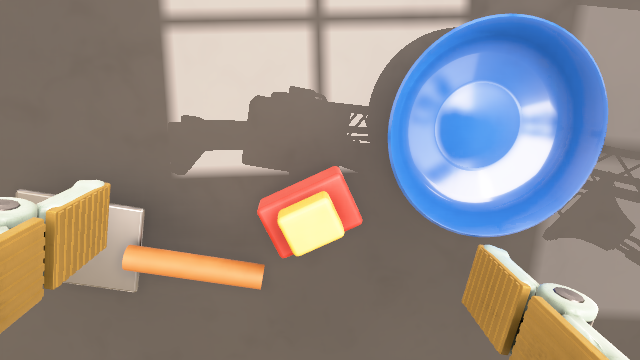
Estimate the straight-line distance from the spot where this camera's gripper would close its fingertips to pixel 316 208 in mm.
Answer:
32

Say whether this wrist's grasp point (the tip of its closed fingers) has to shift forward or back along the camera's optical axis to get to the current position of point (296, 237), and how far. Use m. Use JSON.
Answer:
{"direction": "forward", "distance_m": 0.030}

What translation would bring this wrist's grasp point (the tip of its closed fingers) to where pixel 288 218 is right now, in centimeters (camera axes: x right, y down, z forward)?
(-0.5, -1.0, 2.8)

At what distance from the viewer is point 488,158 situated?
263mm

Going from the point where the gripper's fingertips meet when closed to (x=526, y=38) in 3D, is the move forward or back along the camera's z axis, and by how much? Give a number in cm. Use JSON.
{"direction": "forward", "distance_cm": 2.9}

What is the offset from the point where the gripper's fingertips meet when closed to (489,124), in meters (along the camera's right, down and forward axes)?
(0.117, -0.066, 0.055)

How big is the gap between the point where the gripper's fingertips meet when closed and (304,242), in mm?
32

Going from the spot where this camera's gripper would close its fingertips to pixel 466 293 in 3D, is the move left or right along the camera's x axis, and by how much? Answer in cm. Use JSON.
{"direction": "right", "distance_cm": 8.5}

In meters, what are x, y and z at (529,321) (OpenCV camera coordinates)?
(0.079, 0.053, 0.156)

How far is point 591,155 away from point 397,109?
0.117m

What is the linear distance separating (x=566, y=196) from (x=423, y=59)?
0.118m

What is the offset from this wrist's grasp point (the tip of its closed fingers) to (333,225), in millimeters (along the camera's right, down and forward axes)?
(19, -6, 30)

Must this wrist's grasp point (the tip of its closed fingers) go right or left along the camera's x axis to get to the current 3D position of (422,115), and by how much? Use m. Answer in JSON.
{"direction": "right", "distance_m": 0.074}

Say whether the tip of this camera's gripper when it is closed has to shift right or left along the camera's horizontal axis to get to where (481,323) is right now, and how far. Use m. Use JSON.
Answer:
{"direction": "right", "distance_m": 0.085}

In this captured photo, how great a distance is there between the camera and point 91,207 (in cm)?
17.7

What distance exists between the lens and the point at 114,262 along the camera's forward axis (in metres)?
0.272

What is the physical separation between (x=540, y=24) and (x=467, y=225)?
0.381ft

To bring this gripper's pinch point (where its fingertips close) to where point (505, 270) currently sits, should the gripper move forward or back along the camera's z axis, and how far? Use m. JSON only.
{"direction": "back", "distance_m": 0.024}

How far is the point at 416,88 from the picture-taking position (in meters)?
0.243

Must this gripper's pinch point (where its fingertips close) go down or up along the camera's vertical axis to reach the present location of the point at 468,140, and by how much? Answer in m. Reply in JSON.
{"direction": "up", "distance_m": 0.056}
